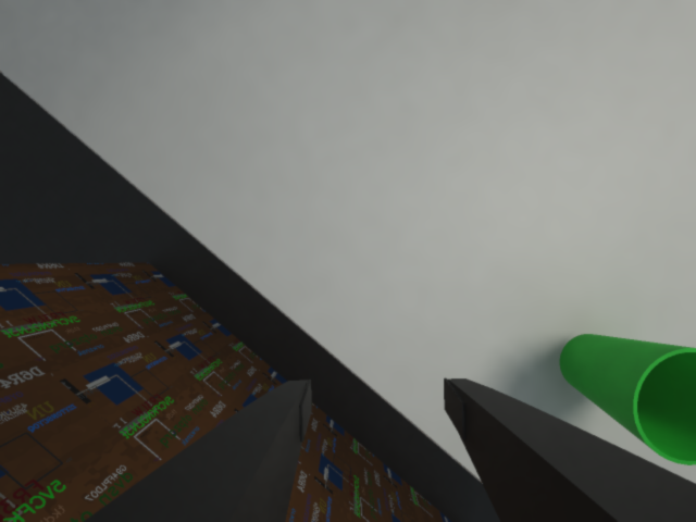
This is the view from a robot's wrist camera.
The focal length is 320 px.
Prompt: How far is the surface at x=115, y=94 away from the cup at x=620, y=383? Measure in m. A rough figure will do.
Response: about 0.54 m

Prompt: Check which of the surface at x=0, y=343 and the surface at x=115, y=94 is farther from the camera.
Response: the surface at x=0, y=343

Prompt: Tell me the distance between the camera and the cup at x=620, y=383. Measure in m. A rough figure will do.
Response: about 0.25 m

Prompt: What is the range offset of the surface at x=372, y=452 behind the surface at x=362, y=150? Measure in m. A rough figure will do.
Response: about 0.70 m

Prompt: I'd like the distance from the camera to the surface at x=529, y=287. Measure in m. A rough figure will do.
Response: about 0.34 m

